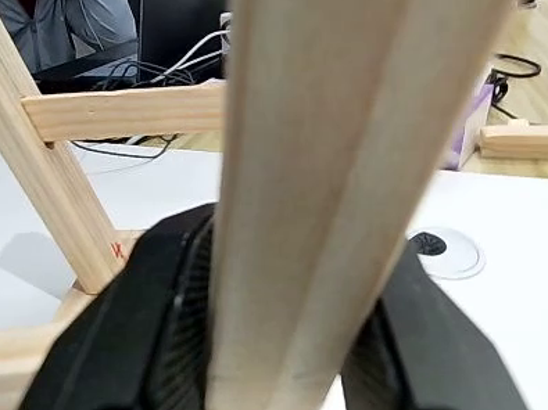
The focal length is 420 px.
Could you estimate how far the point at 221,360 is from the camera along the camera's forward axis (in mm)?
72

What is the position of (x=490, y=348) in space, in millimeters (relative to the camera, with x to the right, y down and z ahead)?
(29, 19, 58)

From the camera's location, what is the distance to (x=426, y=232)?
0.934 feet

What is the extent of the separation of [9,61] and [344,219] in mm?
201

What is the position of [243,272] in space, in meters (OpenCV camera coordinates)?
(-0.004, 0.010, 0.061)

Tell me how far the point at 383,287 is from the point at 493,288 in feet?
0.69

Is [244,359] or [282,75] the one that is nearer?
[282,75]

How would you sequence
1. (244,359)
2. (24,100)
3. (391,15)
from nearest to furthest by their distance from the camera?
(391,15) → (244,359) → (24,100)

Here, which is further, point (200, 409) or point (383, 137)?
point (200, 409)

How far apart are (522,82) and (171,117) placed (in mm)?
446

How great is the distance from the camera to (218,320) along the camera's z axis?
0.07 m

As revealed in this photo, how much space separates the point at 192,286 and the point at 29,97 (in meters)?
0.18

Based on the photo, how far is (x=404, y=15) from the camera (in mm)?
43

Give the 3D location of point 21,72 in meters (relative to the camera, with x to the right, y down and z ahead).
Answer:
(-0.121, -0.064, 0.200)

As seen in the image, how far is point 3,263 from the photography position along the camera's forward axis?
0.30 meters

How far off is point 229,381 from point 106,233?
0.696ft

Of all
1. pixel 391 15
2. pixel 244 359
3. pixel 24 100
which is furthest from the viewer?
pixel 24 100

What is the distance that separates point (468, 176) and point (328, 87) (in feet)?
1.05

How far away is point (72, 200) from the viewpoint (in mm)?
235

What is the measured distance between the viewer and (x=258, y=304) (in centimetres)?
6.3

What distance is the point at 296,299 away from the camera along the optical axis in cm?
6.2

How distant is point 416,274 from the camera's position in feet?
0.22

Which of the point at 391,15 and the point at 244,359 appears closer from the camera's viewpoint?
the point at 391,15
